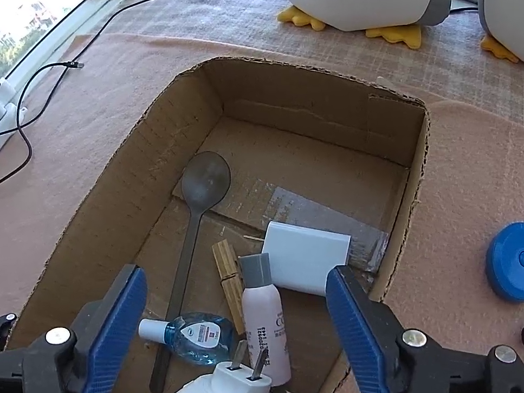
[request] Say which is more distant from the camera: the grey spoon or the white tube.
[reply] That's the grey spoon.
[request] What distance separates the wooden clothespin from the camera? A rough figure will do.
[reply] It's 0.19 m away.
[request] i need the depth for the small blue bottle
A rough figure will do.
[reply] Somewhere near 0.17 m.
